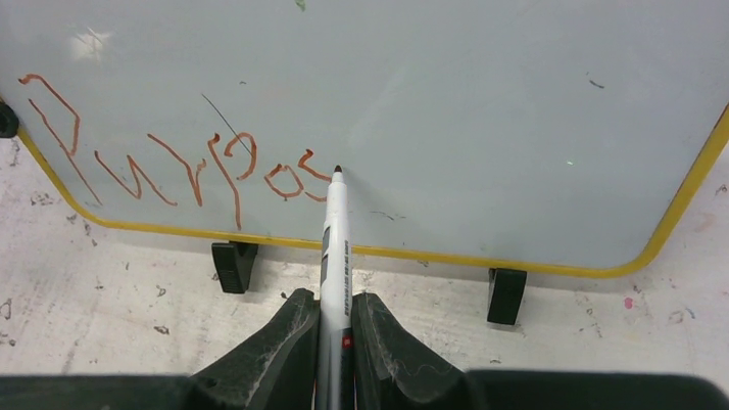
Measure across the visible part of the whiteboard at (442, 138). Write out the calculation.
Actual span ≈ 29.4 cm
Endpoints: (23, 138), (727, 138)
Span in the image = 727 − 23 = 704 px
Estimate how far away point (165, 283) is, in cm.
27.2
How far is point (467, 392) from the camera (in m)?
0.032
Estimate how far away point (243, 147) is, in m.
0.198
